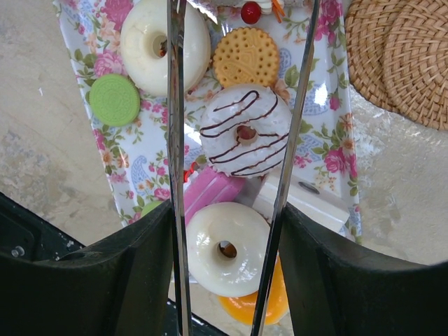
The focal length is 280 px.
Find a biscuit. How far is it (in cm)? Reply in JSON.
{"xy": [246, 59], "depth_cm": 19.6}
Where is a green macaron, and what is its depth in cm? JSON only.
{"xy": [114, 98], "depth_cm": 23.2}
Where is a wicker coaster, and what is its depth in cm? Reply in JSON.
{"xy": [416, 49], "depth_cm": 17.1}
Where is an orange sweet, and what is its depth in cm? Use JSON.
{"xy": [240, 308], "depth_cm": 21.7}
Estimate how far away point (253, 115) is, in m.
0.180
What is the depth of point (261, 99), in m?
0.178
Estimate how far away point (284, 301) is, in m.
0.210
